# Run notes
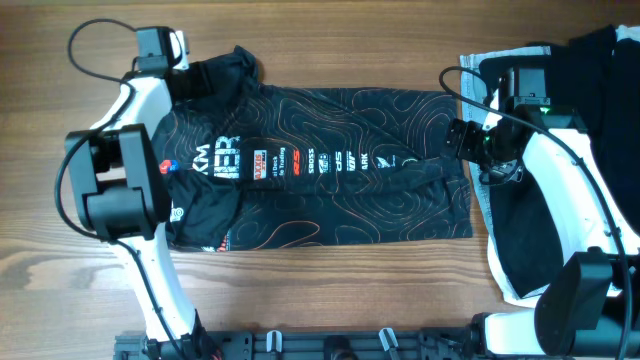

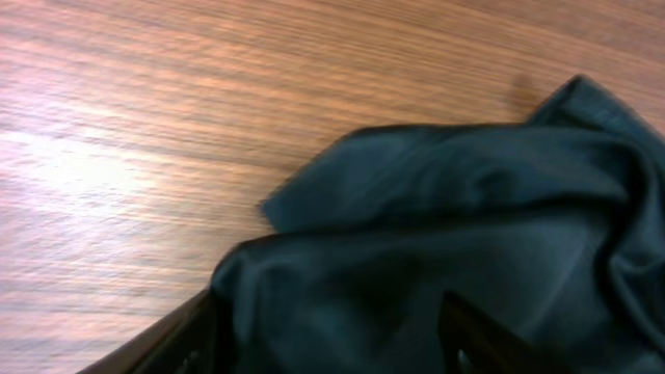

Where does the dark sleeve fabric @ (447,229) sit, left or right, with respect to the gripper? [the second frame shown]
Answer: right
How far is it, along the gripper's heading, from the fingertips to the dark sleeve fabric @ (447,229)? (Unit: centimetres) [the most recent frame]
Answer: 2.6
